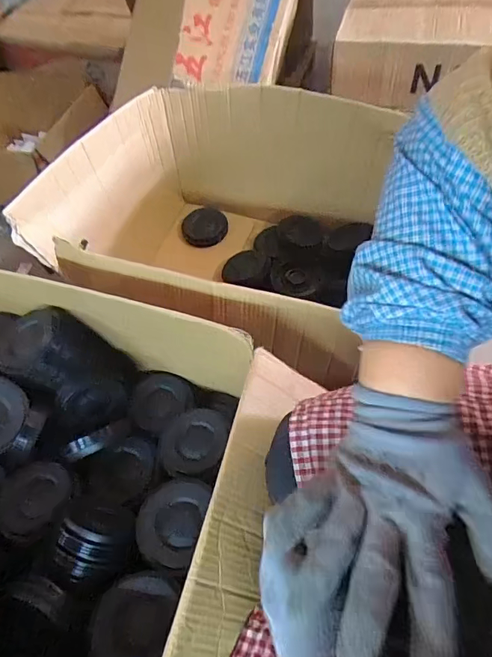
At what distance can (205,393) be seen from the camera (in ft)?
2.602

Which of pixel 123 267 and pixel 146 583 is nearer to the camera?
pixel 146 583

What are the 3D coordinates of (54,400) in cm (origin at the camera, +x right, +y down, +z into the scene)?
(-31.7, 11.9, 70.0)

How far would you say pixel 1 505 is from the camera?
647 mm

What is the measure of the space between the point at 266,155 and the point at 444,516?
96.4 centimetres

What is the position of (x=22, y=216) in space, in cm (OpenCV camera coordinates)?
(-42.1, -21.0, 79.7)

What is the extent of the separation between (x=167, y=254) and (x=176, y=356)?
564 mm

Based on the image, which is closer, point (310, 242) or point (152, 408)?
point (152, 408)

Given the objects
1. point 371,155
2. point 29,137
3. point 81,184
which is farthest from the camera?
point 29,137

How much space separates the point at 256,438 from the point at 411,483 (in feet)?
0.923

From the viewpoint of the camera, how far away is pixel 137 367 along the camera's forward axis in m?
0.805

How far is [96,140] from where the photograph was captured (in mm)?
851

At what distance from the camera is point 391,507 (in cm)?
24.6

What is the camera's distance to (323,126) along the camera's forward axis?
949 mm

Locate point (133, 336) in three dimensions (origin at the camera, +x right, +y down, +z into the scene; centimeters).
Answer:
(-19.0, 1.3, 71.7)

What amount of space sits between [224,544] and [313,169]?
2.947 ft

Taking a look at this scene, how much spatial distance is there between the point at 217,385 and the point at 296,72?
6.801ft

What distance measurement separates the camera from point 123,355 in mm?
788

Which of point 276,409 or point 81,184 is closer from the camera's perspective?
point 276,409

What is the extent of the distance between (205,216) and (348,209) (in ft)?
1.295

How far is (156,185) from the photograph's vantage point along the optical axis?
1.083m

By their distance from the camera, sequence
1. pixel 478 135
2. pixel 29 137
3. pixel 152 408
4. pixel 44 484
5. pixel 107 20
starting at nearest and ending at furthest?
pixel 478 135 → pixel 44 484 → pixel 152 408 → pixel 107 20 → pixel 29 137

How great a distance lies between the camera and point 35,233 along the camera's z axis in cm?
83.9
